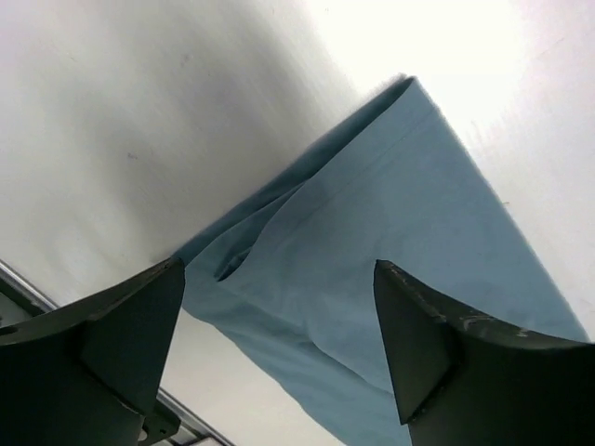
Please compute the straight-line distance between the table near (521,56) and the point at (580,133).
About 5.5 centimetres.

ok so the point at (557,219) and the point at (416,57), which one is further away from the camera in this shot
The point at (557,219).

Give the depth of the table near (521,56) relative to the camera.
Its depth is about 17.6 centimetres.

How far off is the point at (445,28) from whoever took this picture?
17.2 centimetres from the camera.

